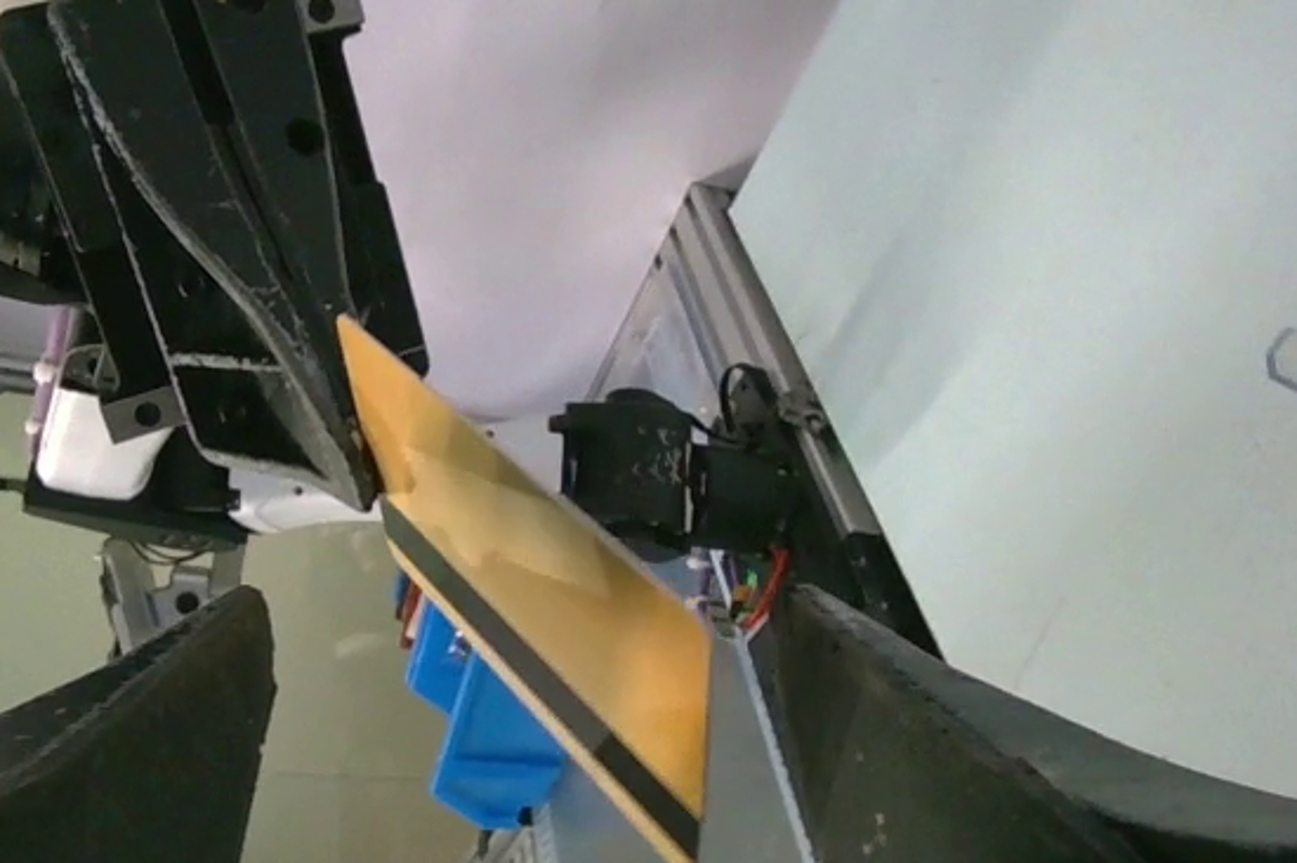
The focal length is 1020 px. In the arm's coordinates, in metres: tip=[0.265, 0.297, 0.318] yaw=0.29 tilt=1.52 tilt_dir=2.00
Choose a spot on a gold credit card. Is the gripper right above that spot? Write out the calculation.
Gold credit card: at (578, 626)
Spot straight below the gripper: (523, 592)
Offset right in the image ≈ 0.017 m
Offset up in the image ≈ -0.011 m
Image right, in the arm's axes = (cos(yaw), sin(yaw)) = (cos(0.29), sin(0.29)) = (0.958, 0.286)
Image up, in the arm's axes = (-sin(yaw), cos(yaw)) = (-0.286, 0.958)
Move = offset right × image right + offset up × image up = 0.017 × (0.958, 0.286) + (-0.011) × (-0.286, 0.958) = (0.019, -0.006) m
Goal = tip + move = (0.265, 0.297) + (0.019, -0.006) = (0.284, 0.291) m
Length of the move = √(0.019² + (-0.006)²) = 0.01992 m
Lined up (within 0.02 m)? 0.01992 < 0.02, so yes
